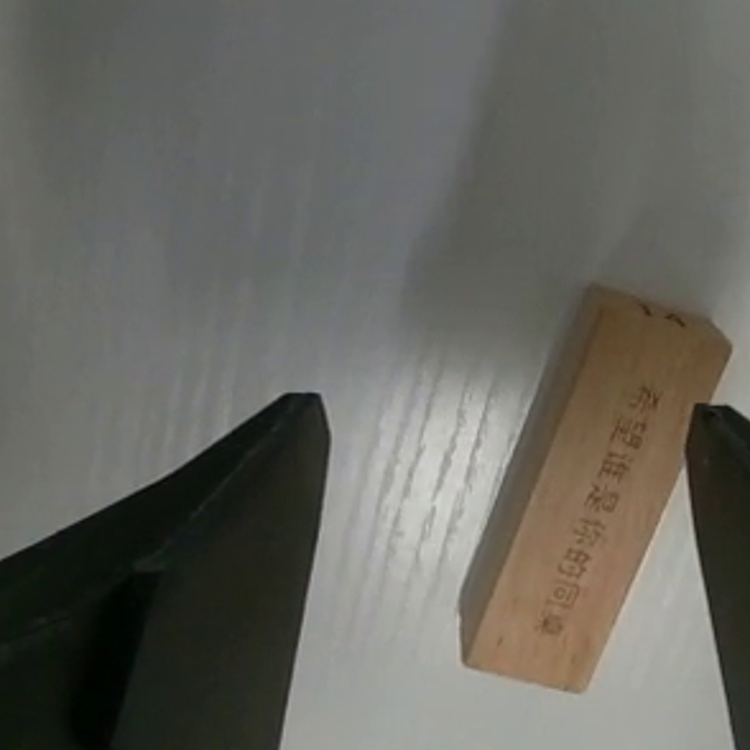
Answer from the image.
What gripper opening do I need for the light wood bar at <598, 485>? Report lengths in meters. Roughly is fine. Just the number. 0.03
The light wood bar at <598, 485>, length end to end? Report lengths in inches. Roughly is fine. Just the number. 3
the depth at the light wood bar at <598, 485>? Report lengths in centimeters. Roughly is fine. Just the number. 18
